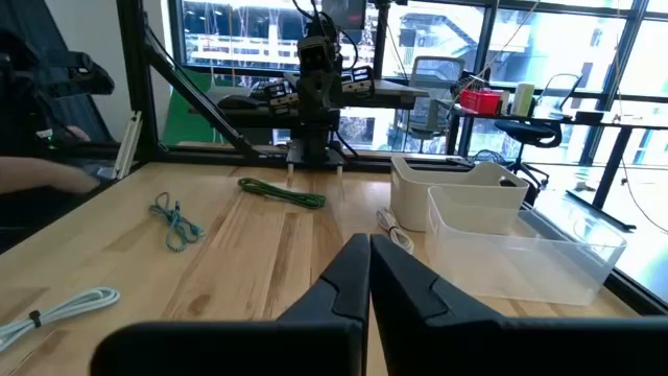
<question>fingertips to the white bin at (474, 188) under 170 mm?</question>
<answer>no</answer>
